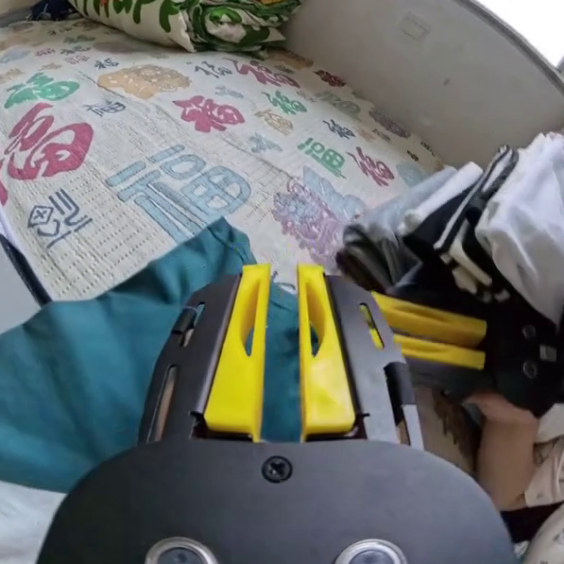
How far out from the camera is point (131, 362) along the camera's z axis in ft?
0.792

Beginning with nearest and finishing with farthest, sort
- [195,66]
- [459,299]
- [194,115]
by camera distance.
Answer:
[459,299] < [194,115] < [195,66]

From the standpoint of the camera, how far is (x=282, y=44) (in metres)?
1.146

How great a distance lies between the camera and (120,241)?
1.024 ft

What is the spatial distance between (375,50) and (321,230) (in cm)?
122.7

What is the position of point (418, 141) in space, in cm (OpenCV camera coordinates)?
(67.4, -67.8, 108.2)

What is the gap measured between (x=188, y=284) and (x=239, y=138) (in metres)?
0.396

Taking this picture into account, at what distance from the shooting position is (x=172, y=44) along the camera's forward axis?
29.34 inches

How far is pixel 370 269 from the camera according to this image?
15.89 inches

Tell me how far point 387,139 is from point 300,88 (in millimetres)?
419

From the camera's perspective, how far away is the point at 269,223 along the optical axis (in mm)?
436

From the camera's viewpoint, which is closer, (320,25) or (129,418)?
(129,418)

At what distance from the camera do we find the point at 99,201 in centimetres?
32.6

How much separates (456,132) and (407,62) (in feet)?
1.384

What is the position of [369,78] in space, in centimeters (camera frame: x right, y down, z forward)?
(45.6, -103.6, 107.3)

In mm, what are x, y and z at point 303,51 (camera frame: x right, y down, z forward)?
(121, -1288, 1141)

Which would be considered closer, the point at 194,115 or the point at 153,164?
the point at 153,164

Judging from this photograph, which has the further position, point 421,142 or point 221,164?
point 421,142

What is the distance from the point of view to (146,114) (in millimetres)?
472

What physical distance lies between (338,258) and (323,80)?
1.140 meters

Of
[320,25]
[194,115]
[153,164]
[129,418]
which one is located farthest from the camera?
[320,25]

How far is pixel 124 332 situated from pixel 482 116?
1520 millimetres

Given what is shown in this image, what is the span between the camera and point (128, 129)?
0.425 meters
